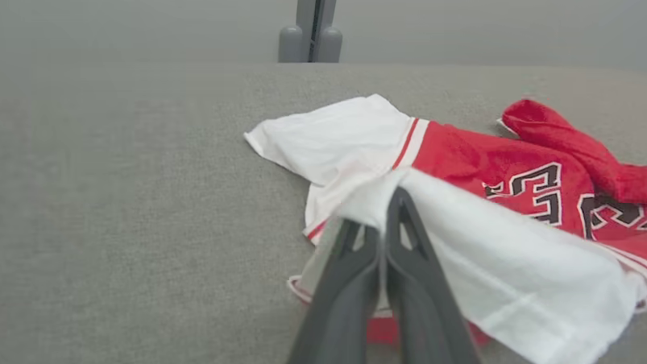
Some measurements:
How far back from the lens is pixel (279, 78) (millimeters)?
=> Close to 391 millimeters.
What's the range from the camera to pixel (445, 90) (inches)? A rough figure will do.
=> Maybe 16 inches.
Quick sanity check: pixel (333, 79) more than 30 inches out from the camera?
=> no
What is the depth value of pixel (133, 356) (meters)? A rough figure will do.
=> Maybe 0.22 meters.
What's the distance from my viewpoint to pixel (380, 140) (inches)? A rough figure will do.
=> Its depth is about 13 inches.
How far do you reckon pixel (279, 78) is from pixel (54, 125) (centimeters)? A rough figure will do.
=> Close to 18 centimeters.
